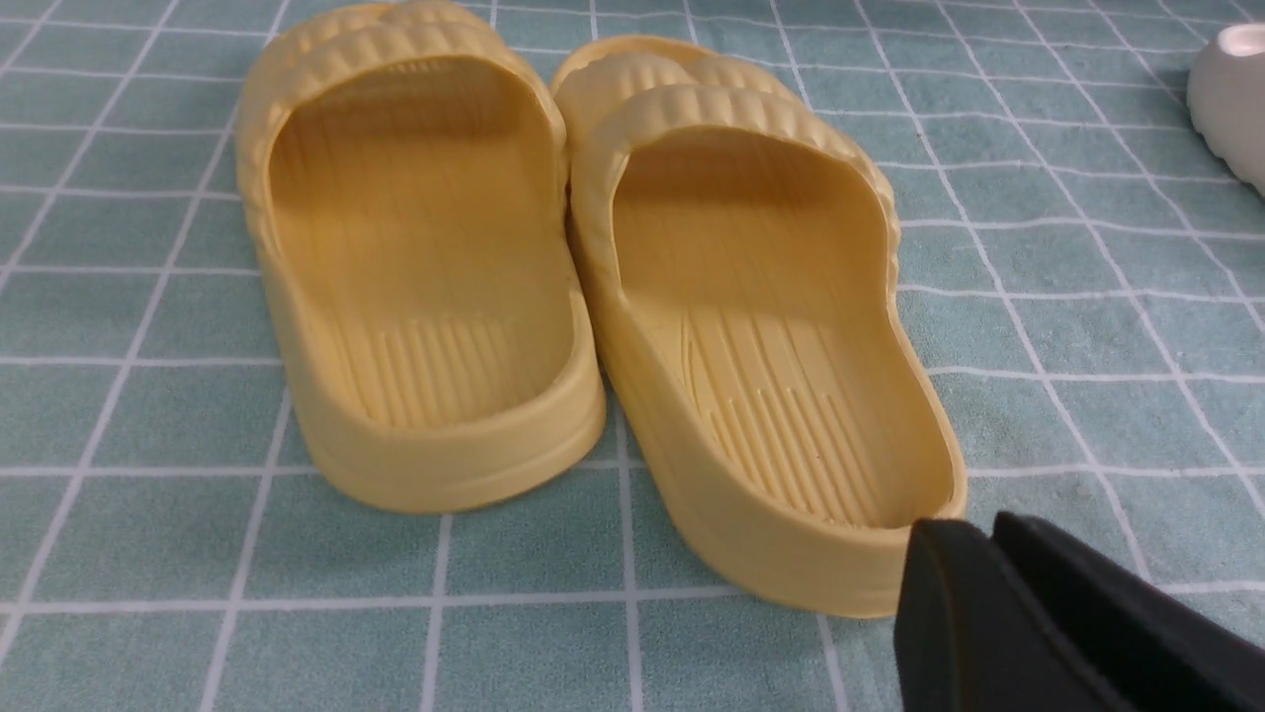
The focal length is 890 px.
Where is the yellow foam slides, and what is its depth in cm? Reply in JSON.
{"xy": [592, 298], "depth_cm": 26.4}
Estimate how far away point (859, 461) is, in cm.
24.3
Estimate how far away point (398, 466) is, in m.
0.22
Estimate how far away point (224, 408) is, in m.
0.25
